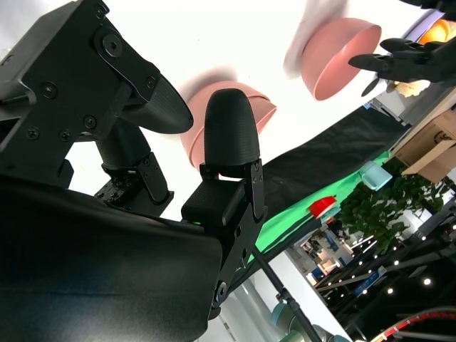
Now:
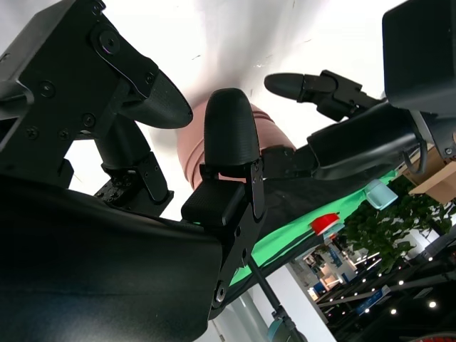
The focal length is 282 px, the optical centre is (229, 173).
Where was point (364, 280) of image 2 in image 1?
[361, 262]
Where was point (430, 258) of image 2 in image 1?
[423, 238]
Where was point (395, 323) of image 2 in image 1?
[392, 302]
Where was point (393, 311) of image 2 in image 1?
[390, 291]
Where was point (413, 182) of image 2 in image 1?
[405, 163]
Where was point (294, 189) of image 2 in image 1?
[291, 175]
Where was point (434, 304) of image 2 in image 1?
[428, 281]
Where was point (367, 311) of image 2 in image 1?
[364, 292]
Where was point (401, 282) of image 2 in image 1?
[396, 262]
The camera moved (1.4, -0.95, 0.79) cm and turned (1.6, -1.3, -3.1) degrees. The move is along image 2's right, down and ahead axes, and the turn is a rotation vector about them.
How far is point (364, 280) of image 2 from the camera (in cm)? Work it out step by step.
Match in image 1: (361, 262)
Lens distortion: small
Corrected for the turn = (361, 262) rotated by (-1.6, 1.3, 3.1) degrees = (365, 279)
Shift in x = 365 - 364 = 1 px, too small to triangulate
Depth ≈ 610.7 cm
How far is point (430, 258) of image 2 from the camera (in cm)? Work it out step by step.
Match in image 1: (423, 238)
Lens distortion: small
Corrected for the turn = (423, 238) rotated by (-1.6, 1.3, 3.1) degrees = (430, 258)
Shift in x = 430 - 430 = 0 px, too small to triangulate
Depth ≈ 520.2 cm
